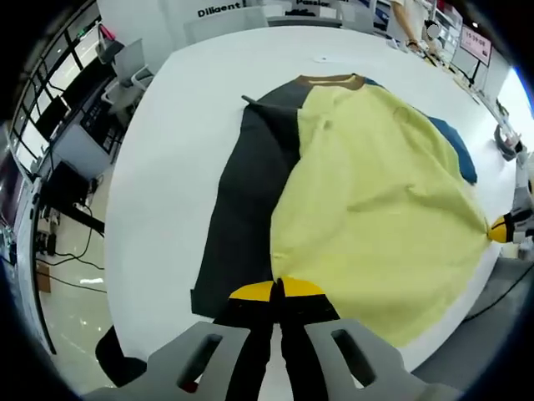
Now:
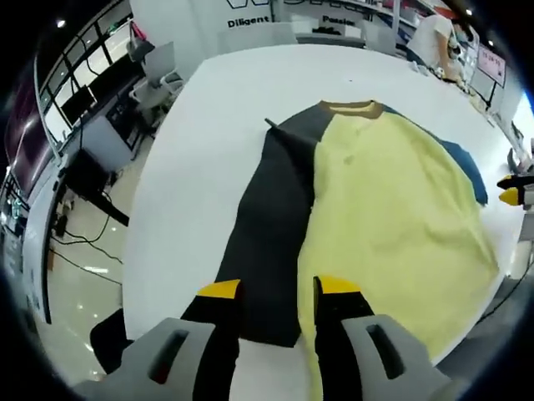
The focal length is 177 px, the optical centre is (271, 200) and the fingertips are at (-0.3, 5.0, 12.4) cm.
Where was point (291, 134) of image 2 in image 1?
[270, 108]
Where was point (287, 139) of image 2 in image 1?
[266, 112]
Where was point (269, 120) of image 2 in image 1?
[246, 97]
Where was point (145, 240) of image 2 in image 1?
[124, 247]
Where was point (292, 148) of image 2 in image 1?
[271, 120]
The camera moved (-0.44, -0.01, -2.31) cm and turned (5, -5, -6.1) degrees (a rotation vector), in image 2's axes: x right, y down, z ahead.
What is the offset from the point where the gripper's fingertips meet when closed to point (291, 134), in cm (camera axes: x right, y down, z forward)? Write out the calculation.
Same point in image 1: (270, 108)
Lens distortion: small
With the camera's turn undone = (270, 108) rotated by (-5, 5, 6.1) degrees = (294, 128)
Shift in y = 128 - 134 = -6 px, too small to triangulate
Depth by eye ≈ 22.4 cm
Right of the camera ≈ 2.7 cm
Down from the camera ≈ -8.7 cm
From the fingertips = (right, down, depth) - fingertips = (2.7, -8.7, 22.4) - (-0.3, 5.0, 12.4) = (3.0, -13.7, 10.0) cm
Would closing now pinch that exact spot? no
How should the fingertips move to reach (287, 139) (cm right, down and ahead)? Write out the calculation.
Same point in image 1: (266, 112)
Lens distortion: small
With the camera's turn undone = (266, 112) rotated by (-5, 5, 6.1) degrees = (290, 131)
Shift in y = 131 - 139 = -8 px, too small to triangulate
Depth by eye ≈ 22.3 cm
Right of the camera ≈ 2.2 cm
Down from the camera ≈ -8.1 cm
From the fingertips = (right, down, depth) - fingertips = (2.2, -8.1, 22.3) - (-0.3, 5.0, 12.4) = (2.5, -13.1, 9.9) cm
Would closing now pinch that exact spot? no
